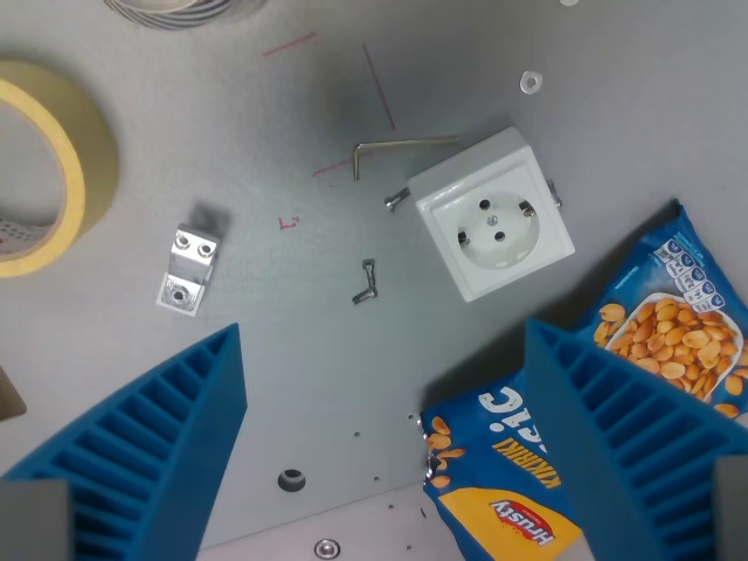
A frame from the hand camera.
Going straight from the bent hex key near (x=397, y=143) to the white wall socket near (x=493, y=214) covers 6.5 cm.
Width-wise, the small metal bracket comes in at 2.2 cm.
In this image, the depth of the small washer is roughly 37.2 cm.
